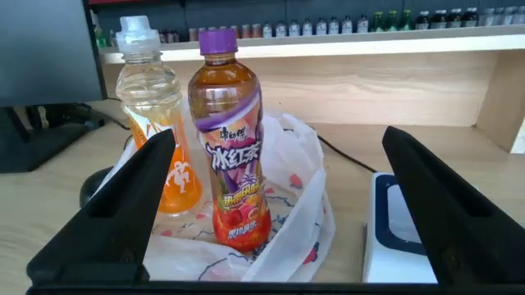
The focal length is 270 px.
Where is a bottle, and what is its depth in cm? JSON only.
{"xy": [223, 86], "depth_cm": 21.4}
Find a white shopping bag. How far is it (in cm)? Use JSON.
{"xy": [186, 257], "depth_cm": 29.5}
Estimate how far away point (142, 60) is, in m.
0.271
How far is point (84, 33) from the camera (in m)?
0.487
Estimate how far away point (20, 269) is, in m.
0.314
